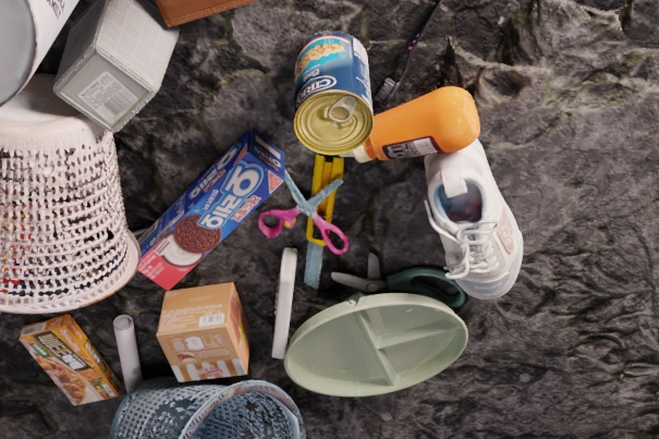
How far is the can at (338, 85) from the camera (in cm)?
98.5
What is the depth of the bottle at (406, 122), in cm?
104.1
